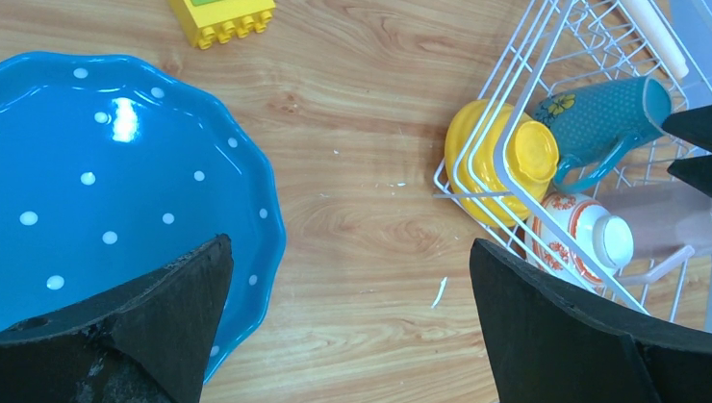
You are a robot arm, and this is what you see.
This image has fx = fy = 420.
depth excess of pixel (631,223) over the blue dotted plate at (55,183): 206 millimetres.
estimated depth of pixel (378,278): 358 millimetres.
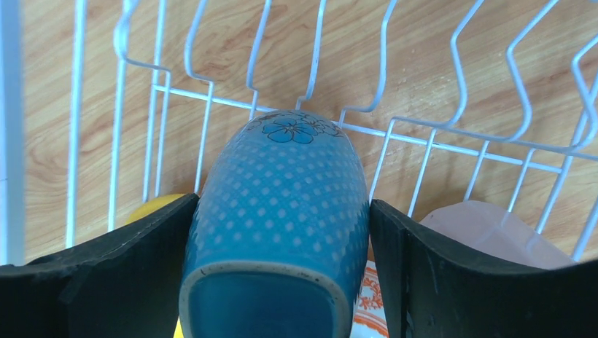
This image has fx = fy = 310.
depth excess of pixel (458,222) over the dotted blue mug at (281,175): 83 millimetres.
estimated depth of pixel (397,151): 228 millimetres.
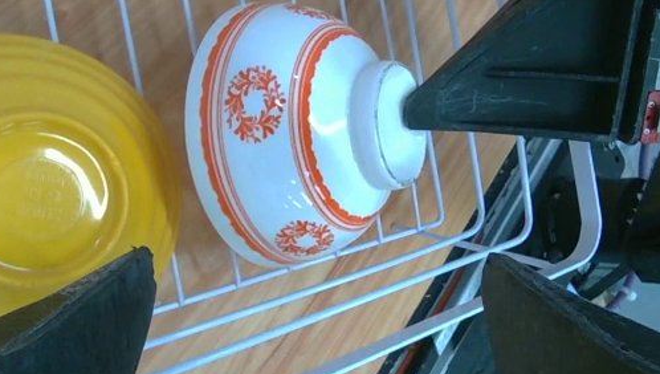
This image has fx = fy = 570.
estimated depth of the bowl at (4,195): 174 millimetres.
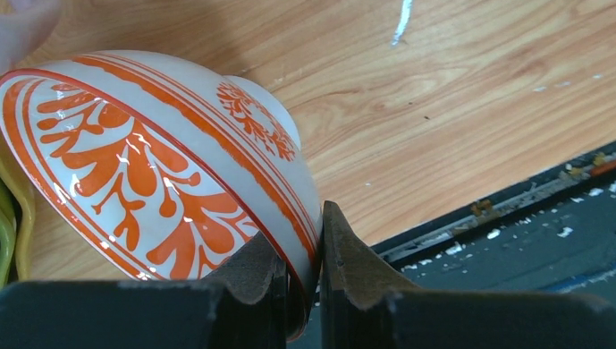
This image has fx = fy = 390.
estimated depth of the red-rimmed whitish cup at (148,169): 146 millimetres.
